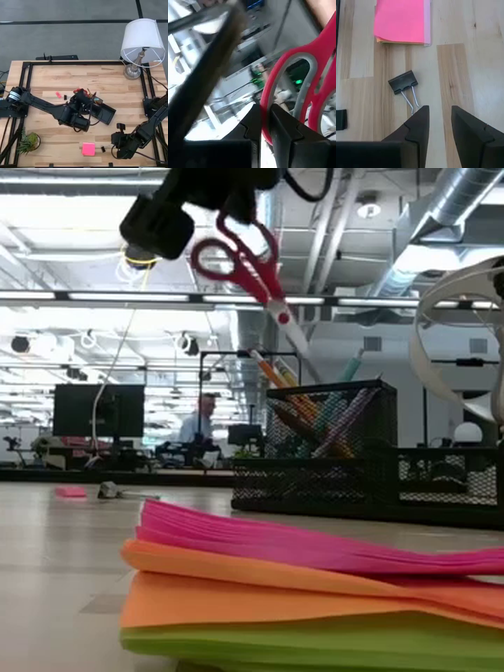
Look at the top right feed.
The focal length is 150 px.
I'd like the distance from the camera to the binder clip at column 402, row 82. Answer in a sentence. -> Measured from the camera, the binder clip at column 402, row 82 is 19.0 centimetres away.
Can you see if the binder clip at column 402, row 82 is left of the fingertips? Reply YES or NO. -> YES
